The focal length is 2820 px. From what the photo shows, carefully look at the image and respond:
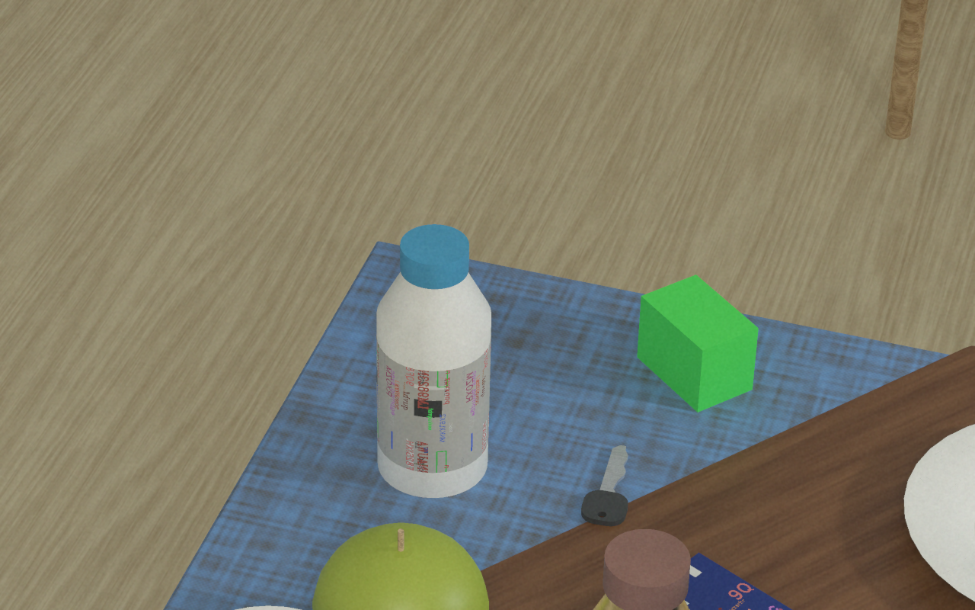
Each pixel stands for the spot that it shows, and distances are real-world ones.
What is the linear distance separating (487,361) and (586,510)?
0.271 ft

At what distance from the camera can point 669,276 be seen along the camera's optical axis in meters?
2.853

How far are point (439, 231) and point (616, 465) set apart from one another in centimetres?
14.7

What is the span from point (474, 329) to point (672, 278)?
5.353 ft

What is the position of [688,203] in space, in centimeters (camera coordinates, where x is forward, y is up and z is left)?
(295.6, 10.7, -21.0)

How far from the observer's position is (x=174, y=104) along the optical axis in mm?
3085

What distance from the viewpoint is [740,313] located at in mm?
1328

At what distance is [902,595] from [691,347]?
0.527 ft

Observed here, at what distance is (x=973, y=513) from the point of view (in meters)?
1.267

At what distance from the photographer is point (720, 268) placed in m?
2.865

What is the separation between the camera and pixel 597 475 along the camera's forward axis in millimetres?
1291

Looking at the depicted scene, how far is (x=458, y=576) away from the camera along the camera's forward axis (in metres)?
1.147

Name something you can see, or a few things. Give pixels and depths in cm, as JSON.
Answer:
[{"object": "key", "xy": [607, 495], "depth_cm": 127.5}, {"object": "bottle", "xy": [433, 368], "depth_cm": 123.1}]

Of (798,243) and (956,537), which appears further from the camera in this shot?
(798,243)

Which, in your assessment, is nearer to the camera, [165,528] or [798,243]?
[165,528]

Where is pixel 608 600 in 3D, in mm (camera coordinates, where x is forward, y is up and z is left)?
(991, -104, -42)

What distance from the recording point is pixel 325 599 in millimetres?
1149

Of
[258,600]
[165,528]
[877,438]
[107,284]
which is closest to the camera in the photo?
[258,600]
